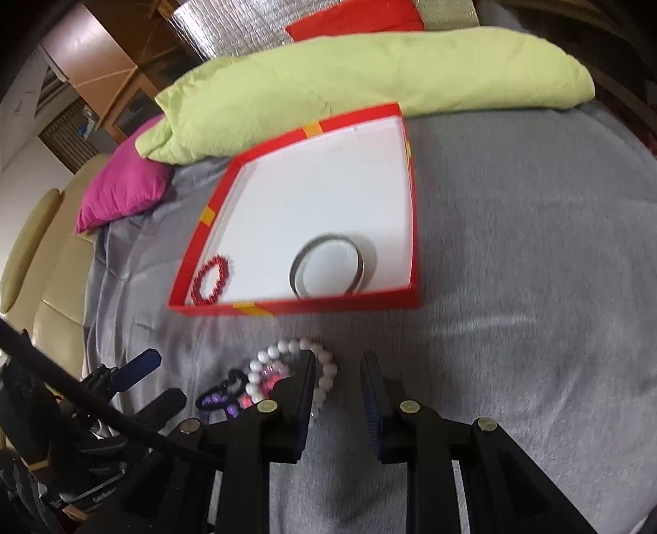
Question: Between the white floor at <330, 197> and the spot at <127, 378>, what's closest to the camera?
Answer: The spot at <127, 378> is closer.

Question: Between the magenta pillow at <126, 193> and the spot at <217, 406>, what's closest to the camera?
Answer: The spot at <217, 406> is closer.

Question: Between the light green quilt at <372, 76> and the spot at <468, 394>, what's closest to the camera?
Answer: The spot at <468, 394> is closer.

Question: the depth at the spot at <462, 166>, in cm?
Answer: Close to 21.4 cm.

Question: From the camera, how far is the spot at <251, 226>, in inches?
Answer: Looks like 11.5 in.

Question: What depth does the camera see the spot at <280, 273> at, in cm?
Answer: The spot at <280, 273> sits about 23.0 cm away.

